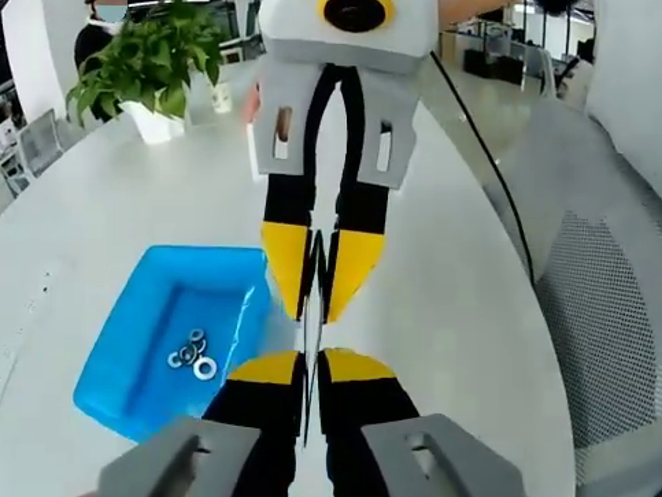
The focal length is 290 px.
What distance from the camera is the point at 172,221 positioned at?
0.34 m

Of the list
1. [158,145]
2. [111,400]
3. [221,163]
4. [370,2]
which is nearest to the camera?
[370,2]

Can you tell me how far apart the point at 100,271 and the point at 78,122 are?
354mm

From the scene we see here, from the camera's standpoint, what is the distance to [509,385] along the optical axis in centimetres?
17.6

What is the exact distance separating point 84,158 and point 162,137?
327 mm

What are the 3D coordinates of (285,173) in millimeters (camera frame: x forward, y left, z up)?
(124, 20, 33)

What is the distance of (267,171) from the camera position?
0.408 ft

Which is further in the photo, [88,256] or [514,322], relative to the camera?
[88,256]

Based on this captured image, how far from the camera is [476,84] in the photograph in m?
3.69

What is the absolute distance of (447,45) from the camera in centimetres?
392.1

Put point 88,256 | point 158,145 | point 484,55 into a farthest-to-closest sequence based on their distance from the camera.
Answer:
point 484,55 → point 158,145 → point 88,256

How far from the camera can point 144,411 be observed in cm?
16.8

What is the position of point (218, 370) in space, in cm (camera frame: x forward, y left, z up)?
(20.2, 8.6, -9.8)

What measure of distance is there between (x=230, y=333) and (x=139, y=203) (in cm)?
30.1

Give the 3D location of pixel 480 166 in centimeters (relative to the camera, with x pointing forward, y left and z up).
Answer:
(195.0, -116.1, 59.9)

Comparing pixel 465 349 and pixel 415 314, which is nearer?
pixel 465 349

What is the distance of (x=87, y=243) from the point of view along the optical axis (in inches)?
12.49

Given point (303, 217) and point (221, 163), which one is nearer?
point (303, 217)

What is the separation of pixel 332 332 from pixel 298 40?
20.2cm

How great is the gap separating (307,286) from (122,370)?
0.18m

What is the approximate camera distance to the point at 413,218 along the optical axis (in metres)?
0.32

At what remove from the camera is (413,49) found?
98 mm

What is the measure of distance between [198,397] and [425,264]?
231 mm
